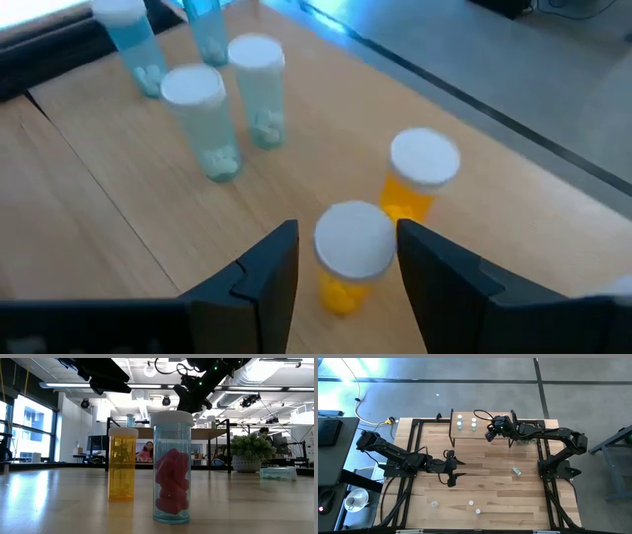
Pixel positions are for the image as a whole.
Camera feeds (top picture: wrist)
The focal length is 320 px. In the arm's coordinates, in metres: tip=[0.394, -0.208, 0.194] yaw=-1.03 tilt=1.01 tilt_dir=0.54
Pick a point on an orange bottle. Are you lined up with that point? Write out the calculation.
Orange bottle: pixel (353, 245)
Spot straight below the gripper: (353, 232)
Gap right in the image ≈ 0.000 m
Gap up in the image ≈ -0.008 m
Image right, in the arm's axes = (cos(yaw), sin(yaw)) = (cos(-1.03), sin(-1.03)) = (0.515, -0.857)
Image up, in the arm's axes = (-sin(yaw), cos(yaw)) = (0.857, 0.515)
Move = gap right · image right + gap up · image up = 0.000 · (0.515, -0.857) + (-0.008) · (0.857, 0.515) = (-0.007, -0.004) m
New position = tip + move = (0.394, -0.208) + (-0.007, -0.004) = (0.387, -0.212) m
Length of the move = √((-0.007)² + (-0.004)²) = 0.008 m
Lined up (within 0.02 m)? 0.008 < 0.02, so yes
